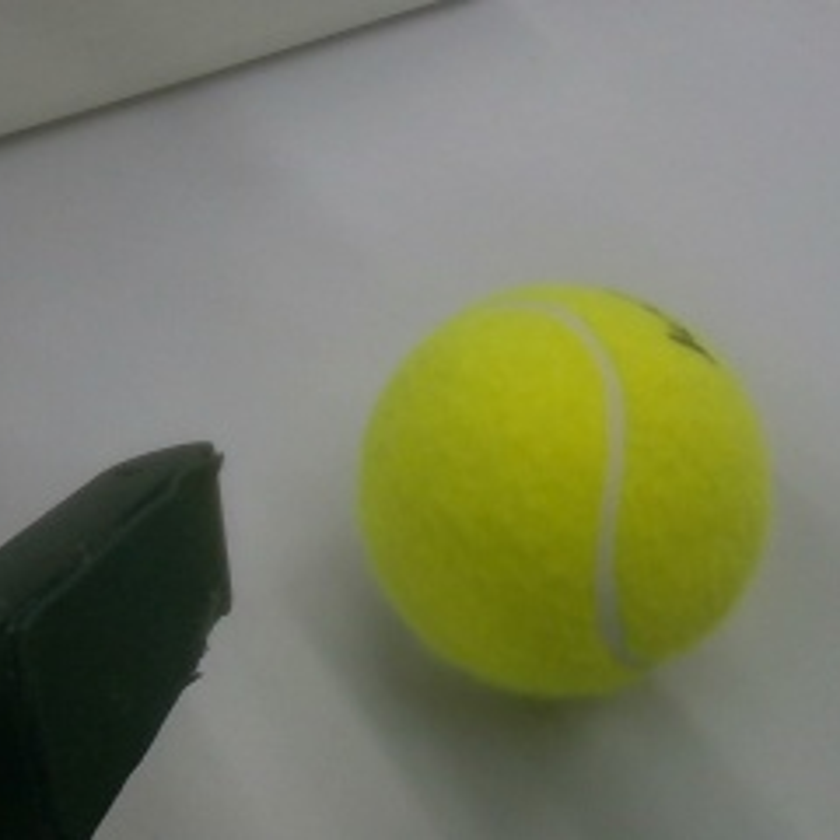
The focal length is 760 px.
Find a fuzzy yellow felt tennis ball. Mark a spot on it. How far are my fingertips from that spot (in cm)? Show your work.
Where the fingertips would meet: pixel (563, 463), depth ~ 11.2 cm
Fuzzy yellow felt tennis ball: pixel (568, 488), depth ~ 10.0 cm
Forward = object depth - fingertip depth = 10.0 - 11.2 = -1.2 cm
Right of the fingertips ~ 0.0 cm
Down from the fingertips ~ 0.3 cm
Distance = sqrt(forward**2 + right**2 + down**2) = sqrt((-1.2)**2 + 0.0**2 + 0.3**2) = 1.2 cm
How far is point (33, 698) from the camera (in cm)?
5.8
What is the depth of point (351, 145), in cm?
24.1
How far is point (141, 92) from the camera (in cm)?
24.3
